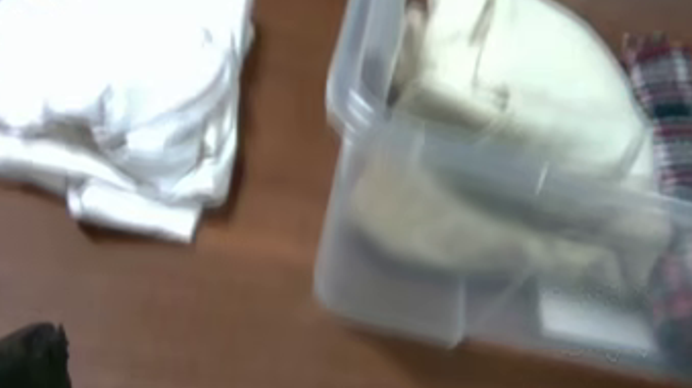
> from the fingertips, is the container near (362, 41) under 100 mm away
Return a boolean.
False
